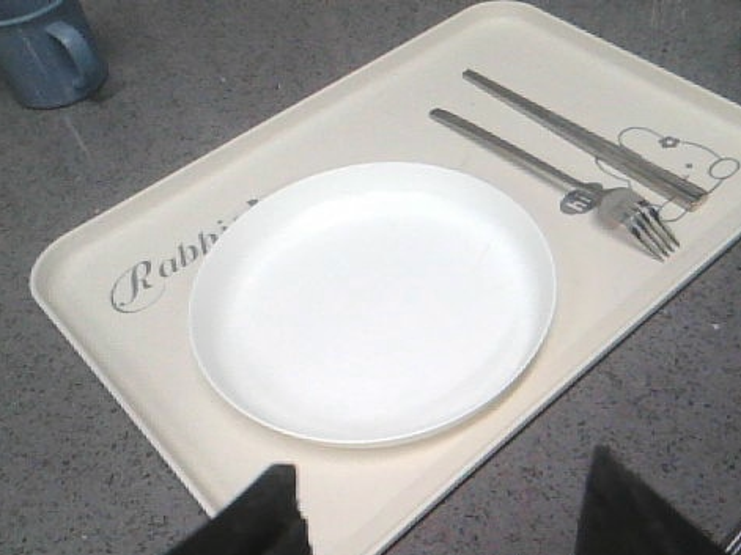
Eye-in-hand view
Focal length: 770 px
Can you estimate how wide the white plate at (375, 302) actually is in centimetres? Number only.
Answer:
18
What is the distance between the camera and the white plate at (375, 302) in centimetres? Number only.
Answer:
40
